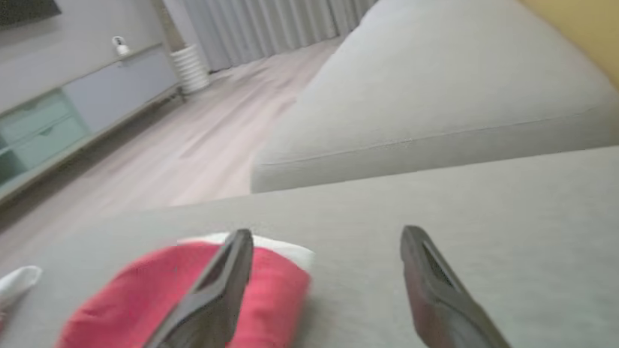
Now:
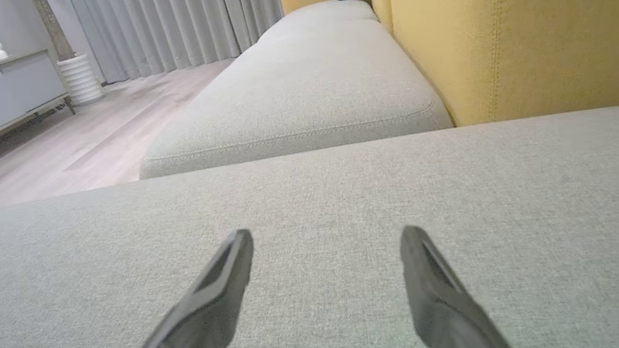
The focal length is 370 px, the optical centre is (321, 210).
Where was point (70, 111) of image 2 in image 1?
[182, 100]
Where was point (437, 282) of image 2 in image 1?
on the gripper
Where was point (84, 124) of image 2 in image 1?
[194, 112]
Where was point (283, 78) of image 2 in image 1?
[404, 66]
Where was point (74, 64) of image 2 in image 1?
[185, 54]
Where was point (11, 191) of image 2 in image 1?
[133, 178]
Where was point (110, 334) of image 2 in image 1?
out of view
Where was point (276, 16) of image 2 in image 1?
out of view
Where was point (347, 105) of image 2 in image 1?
[493, 100]
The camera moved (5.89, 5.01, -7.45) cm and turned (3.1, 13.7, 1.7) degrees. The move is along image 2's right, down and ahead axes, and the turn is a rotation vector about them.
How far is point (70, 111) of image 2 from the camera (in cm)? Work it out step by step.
Match in image 1: (182, 100)
Lens distortion: small
With the camera's turn undone = (182, 100) rotated by (-3.1, -13.7, -1.7) degrees = (68, 115)
Disparity in y = 115 − 111 = 4 px, too small to triangulate
Estimated depth ≈ 293.2 cm
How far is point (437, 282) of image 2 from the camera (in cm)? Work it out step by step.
Match in image 1: it moves with the camera, so can't triangulate
Estimated depth ≈ 8.6 cm
